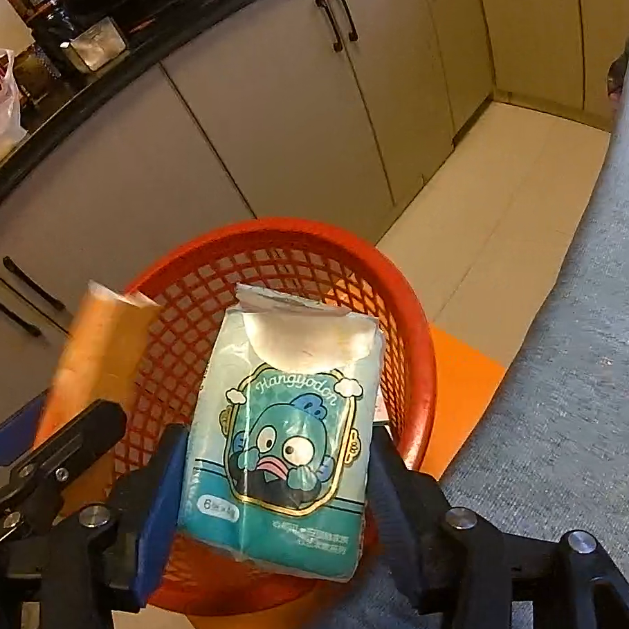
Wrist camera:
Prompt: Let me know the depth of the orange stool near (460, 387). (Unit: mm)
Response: 300

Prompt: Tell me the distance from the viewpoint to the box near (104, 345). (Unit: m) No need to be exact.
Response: 0.16

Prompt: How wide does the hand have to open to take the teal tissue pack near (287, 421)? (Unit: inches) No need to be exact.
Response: 2

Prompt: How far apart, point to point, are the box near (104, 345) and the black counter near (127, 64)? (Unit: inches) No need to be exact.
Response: 21

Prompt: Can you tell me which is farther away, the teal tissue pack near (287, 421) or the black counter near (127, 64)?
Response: black counter

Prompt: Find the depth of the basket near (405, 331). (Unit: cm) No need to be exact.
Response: 17

